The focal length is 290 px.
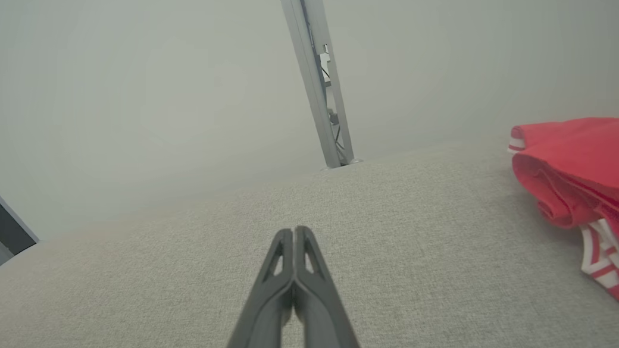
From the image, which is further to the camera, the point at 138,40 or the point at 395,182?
the point at 138,40

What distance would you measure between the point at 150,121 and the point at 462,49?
2.224ft

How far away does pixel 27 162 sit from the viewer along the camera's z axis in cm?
71.1

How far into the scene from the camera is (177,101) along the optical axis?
25.41 inches

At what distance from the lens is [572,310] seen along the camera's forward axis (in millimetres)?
169

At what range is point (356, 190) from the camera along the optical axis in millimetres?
351

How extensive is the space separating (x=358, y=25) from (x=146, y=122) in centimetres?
50.7

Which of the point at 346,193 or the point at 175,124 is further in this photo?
the point at 175,124

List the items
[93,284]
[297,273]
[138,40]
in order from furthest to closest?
[138,40] > [93,284] > [297,273]

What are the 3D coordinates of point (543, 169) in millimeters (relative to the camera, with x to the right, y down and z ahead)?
(164, -3, 214)

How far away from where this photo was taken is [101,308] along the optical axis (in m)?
0.28

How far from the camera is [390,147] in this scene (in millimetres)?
685

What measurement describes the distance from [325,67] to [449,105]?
10.65 inches

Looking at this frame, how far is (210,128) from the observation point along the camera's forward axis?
2.218ft

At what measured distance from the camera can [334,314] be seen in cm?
6.8

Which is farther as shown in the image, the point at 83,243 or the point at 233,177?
the point at 233,177

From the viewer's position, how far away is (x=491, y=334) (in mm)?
169

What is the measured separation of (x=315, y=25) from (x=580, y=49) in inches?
19.63

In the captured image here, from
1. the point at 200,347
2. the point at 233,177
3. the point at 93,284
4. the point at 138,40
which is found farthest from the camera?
the point at 233,177

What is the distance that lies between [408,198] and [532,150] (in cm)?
11.1

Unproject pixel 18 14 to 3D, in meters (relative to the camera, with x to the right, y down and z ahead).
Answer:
(-0.598, -0.332, 0.553)

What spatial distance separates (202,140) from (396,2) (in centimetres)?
49.3

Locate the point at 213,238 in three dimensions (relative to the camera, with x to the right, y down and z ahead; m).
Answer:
(-0.114, 0.077, 0.341)
